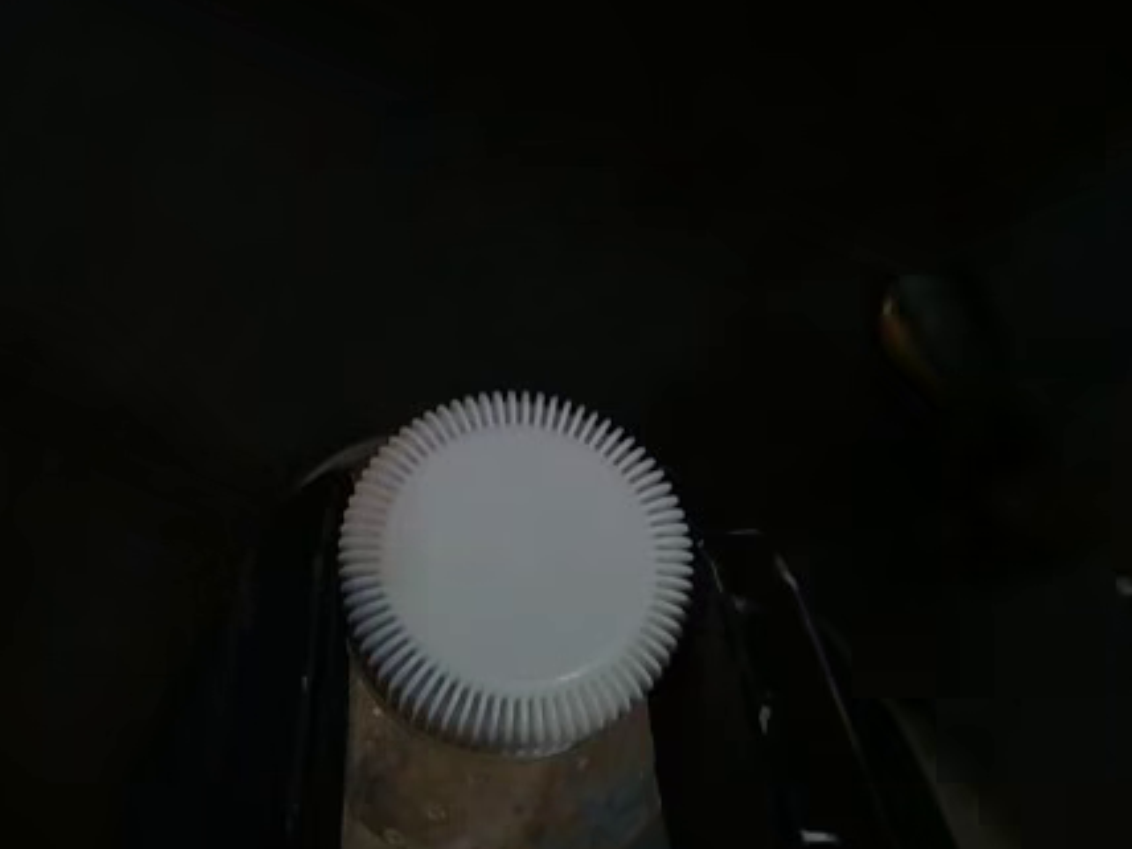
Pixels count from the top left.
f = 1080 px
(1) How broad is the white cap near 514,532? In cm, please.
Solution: 2.6
